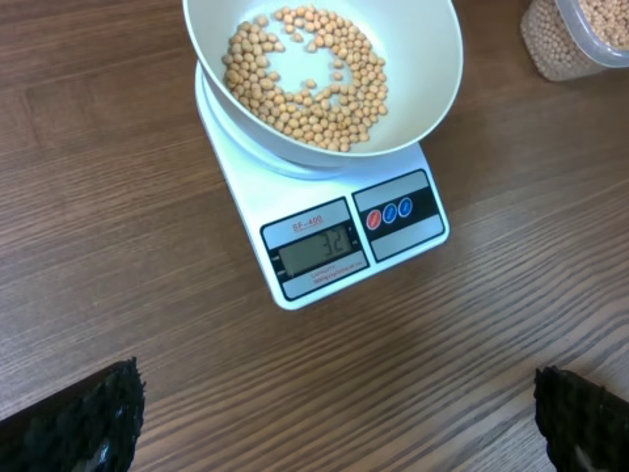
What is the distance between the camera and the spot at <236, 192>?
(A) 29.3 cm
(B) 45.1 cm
A
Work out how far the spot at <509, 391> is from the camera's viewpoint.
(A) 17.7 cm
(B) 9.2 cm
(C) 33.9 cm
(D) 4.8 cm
C
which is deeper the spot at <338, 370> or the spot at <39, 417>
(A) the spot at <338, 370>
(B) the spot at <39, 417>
A
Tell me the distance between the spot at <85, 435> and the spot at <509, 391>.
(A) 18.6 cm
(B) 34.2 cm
B
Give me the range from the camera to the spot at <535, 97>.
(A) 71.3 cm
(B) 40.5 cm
B
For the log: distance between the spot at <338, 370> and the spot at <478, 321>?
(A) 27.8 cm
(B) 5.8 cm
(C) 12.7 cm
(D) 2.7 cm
C
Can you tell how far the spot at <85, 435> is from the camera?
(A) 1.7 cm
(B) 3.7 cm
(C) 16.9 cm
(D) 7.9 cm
D
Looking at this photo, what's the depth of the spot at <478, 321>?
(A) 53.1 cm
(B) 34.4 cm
B
